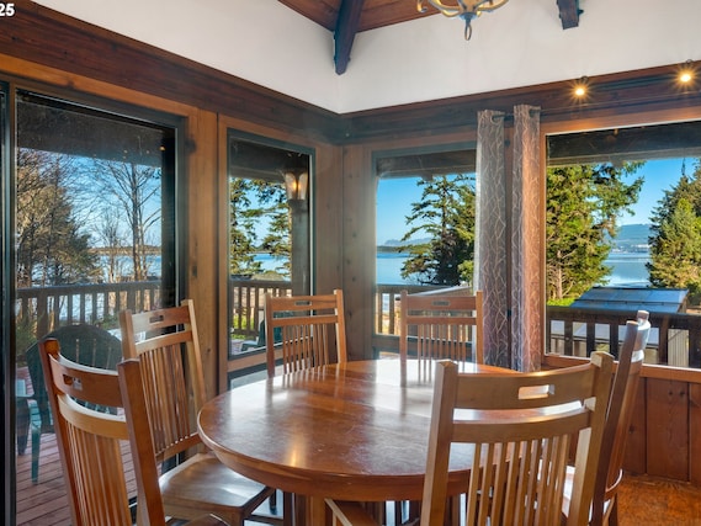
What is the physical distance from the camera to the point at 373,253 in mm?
4144

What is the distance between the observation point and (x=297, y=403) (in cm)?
189

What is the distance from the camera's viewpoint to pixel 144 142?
2.80m

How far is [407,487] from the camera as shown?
1305 millimetres

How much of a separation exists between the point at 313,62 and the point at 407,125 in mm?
867

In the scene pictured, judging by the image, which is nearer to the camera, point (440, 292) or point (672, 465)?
point (672, 465)

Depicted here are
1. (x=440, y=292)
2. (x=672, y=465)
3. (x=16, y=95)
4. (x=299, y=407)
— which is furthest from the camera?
(x=440, y=292)

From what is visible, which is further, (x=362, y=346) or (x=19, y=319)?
(x=362, y=346)

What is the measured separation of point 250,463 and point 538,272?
2.55m

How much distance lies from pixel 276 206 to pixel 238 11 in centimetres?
129

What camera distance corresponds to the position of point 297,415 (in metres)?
1.75

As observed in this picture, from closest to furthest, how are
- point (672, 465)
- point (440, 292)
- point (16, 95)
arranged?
point (16, 95) → point (672, 465) → point (440, 292)

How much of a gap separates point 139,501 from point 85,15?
2.22m

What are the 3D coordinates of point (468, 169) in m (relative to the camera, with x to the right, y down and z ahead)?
(0.88, -0.69, 3.76)

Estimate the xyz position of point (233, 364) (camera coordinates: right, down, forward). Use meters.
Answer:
(-0.76, 0.66, 3.31)

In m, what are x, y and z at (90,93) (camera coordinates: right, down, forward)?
(-1.26, -0.82, 2.46)

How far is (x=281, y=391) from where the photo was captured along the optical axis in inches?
81.2

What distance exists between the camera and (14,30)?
2154 millimetres

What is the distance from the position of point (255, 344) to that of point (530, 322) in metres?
1.84

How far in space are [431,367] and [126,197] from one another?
1.82 metres

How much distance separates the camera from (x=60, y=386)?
1.24 m

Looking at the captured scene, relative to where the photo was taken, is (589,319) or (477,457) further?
(589,319)

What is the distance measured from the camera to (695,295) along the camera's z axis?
10.4 ft
